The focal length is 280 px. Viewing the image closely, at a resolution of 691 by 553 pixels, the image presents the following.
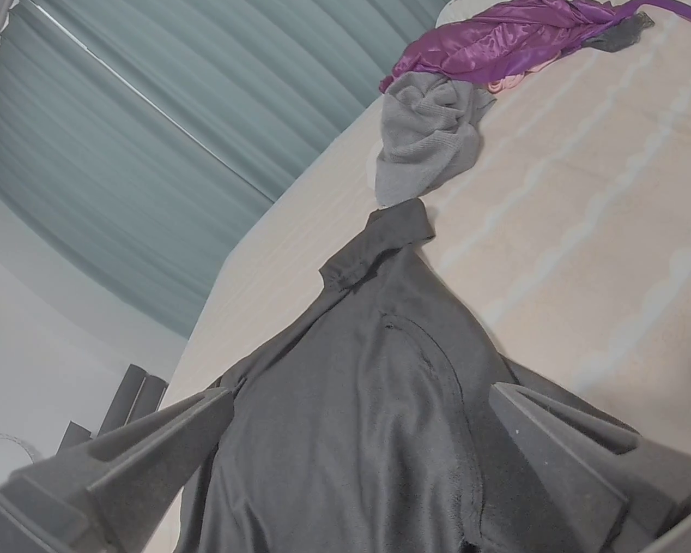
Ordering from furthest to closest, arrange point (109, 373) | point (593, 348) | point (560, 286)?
point (109, 373) → point (560, 286) → point (593, 348)

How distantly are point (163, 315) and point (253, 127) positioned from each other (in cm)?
181.8

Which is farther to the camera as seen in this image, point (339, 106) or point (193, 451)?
point (339, 106)

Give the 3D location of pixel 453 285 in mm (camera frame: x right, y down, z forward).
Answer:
(94, 9, 238)

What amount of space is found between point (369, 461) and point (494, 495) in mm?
95

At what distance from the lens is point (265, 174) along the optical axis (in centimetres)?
158.5

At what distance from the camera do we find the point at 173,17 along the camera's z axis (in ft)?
3.212

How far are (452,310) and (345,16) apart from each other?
1582 millimetres

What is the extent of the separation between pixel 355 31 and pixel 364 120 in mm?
668

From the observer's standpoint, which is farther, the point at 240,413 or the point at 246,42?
the point at 246,42

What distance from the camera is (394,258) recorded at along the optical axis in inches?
11.84

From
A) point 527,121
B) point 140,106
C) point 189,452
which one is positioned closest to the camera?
point 189,452

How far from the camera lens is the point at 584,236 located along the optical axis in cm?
16.1

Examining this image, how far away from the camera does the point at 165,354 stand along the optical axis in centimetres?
221.7

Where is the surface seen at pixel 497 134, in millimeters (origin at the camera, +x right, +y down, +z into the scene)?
(191, -175, 300)

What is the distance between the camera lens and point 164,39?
3.427 ft

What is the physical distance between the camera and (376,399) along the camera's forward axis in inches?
8.71

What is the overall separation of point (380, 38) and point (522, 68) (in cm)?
123.8

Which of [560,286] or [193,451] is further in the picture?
[560,286]

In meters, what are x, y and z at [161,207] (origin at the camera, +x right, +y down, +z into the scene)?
(-1.234, -0.438, 1.653)

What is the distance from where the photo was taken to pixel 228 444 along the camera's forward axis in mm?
352

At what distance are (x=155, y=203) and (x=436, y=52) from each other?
191.6 centimetres

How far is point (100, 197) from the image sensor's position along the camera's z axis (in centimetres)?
156.0
